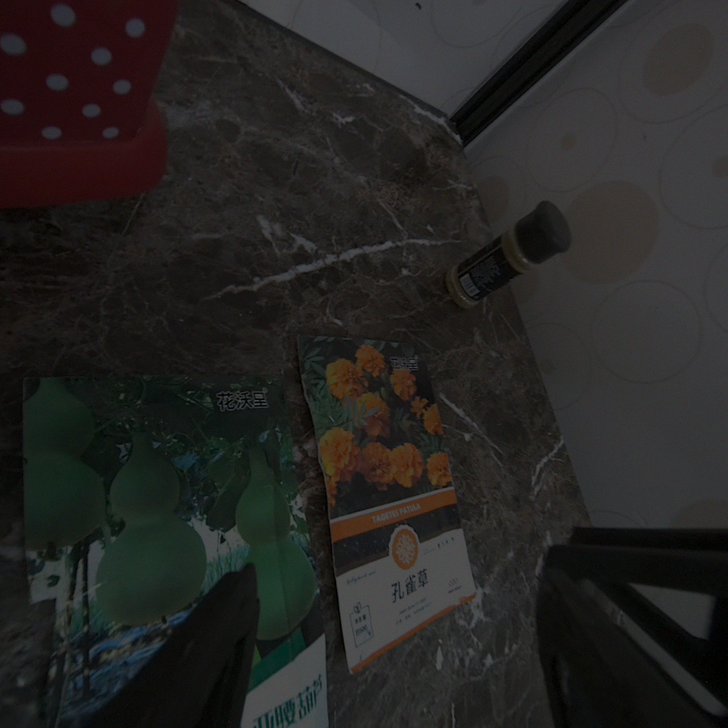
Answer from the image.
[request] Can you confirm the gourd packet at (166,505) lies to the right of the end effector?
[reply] no
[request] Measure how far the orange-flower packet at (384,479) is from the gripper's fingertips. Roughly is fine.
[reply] I estimate 17 cm.
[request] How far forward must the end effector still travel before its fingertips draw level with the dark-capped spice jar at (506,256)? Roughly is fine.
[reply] That'd be 27 cm.
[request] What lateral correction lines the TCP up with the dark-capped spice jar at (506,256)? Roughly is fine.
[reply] Close to 9 cm to the right.
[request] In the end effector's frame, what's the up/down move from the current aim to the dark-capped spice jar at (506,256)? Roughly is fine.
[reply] Around 1 cm up, I think.
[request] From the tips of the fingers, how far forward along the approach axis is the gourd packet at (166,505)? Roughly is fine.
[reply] Around 7 cm to go.
